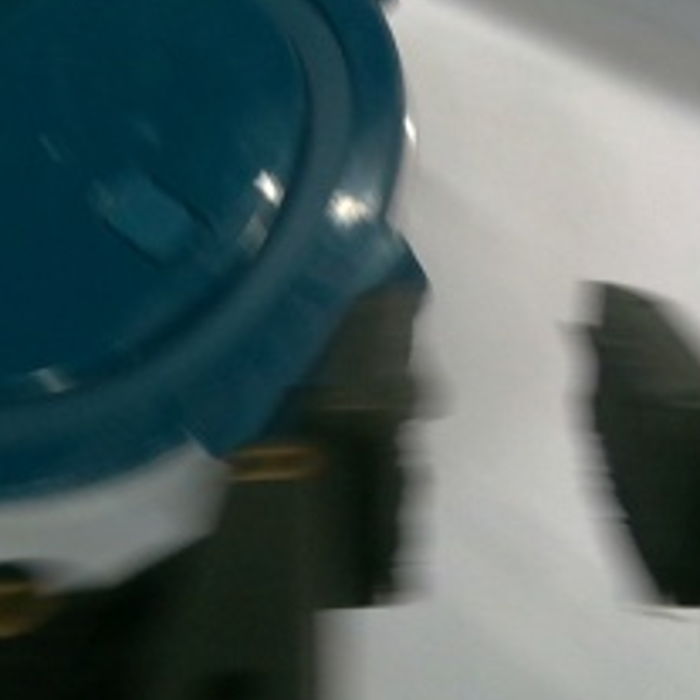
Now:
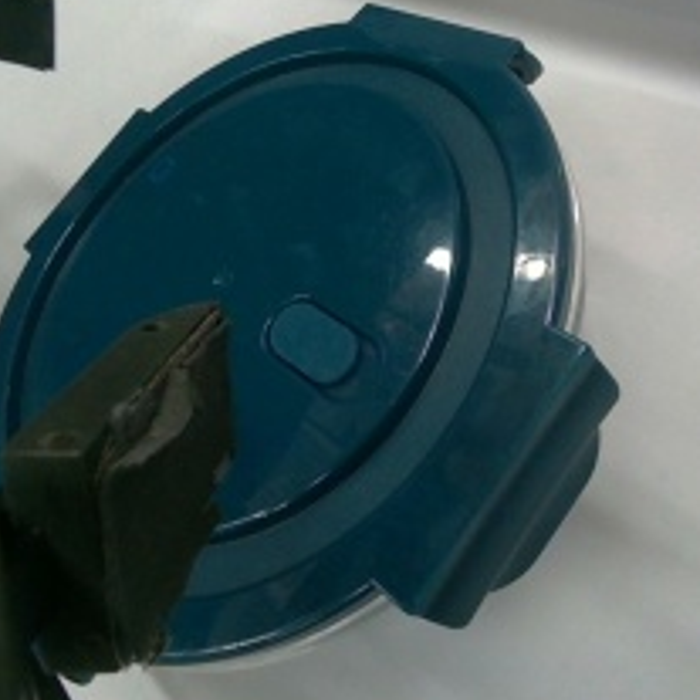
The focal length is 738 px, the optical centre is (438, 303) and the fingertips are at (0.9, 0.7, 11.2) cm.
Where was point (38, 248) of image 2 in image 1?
out of view
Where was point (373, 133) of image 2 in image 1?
[227, 30]
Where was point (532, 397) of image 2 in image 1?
[351, 284]
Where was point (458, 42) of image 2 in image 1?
out of view
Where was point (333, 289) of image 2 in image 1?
[169, 165]
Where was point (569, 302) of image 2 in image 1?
[393, 206]
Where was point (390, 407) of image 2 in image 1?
[216, 281]
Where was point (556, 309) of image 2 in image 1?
[381, 210]
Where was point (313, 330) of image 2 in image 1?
[143, 199]
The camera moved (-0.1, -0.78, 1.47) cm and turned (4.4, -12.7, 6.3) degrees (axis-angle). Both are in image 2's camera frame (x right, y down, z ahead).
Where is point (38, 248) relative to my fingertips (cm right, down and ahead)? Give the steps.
In image 1: out of view, so can't triangulate
Depth ≈ 19.1 cm
Right of the camera = (x - centre x) * depth / focal length = (38 - 438) * 19.1 / 738 = -10.4 cm
Down from the camera = (y - centre y) * depth / focal length = (248 - 303) * 19.1 / 738 = -1.4 cm
From the fingertips = (right, down, depth) - fingertips = (-10.4, -1.4, 19.1) - (0.9, 0.7, 11.2) = (-11.3, -2.1, 7.9) cm
If I closed now, would that point be between the fingertips? no
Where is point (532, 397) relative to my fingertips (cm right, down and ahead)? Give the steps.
In image 1: (351, 284)
Lens distortion: small
Without the rotation = (351, 284) rotated by (-4.4, 12.7, -6.3) degrees = (517, 341)
Parallax in y = 341 - 397 = -56 px
Pixels from centre = 341 - 303 = 38 px
Depth = (focal length * move down - pixels from centre * move ahead) / parallax = (738 * (-0.78) - 38 * 1.47) / (-56) = (-575.64 - 55.86) / (-56) = -631.5 / (-56) = 11.3 cm
Right of the camera = (x - centre x) * depth / focal length = (532 - 438) * 11.3 / 738 = 1.4 cm
Down from the camera = (y - centre y) * depth / focal length = (397 - 303) * 11.3 / 738 = 1.4 cm
From the fingertips = (right, down, depth) - fingertips = (1.4, 1.4, 11.3) - (0.9, 0.7, 11.2) = (0.5, 0.7, 0.1) cm
If I closed now, would that point be between the fingertips? yes
